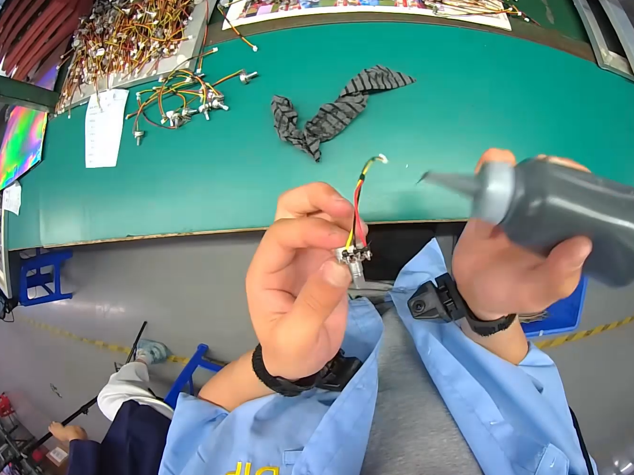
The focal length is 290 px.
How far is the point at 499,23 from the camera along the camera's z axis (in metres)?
0.30

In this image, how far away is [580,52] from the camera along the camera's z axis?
280 millimetres

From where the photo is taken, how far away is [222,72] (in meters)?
0.38

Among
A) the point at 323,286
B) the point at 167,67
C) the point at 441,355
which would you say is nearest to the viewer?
the point at 323,286

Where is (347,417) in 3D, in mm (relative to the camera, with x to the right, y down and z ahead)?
(19, 136, 189)

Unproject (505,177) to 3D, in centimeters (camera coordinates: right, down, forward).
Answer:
(7.9, -2.7, 10.4)

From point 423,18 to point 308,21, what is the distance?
0.17 meters

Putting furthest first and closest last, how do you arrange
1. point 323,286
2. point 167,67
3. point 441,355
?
point 167,67
point 441,355
point 323,286

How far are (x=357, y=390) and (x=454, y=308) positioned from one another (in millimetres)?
108

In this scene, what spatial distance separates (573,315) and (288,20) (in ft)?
3.89

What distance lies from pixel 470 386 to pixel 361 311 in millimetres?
166

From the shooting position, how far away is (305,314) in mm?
156

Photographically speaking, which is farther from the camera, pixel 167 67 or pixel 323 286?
pixel 167 67

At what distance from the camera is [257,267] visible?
175 mm

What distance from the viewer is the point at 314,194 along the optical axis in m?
0.17

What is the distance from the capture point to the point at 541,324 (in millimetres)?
731

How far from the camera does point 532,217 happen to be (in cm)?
10.1

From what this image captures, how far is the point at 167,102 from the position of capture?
1.331ft

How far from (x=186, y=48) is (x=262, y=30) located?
12.7cm

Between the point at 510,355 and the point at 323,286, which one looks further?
the point at 510,355

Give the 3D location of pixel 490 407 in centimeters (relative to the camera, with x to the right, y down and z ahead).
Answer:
(14.8, 15.3, 19.2)

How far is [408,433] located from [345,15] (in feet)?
1.70
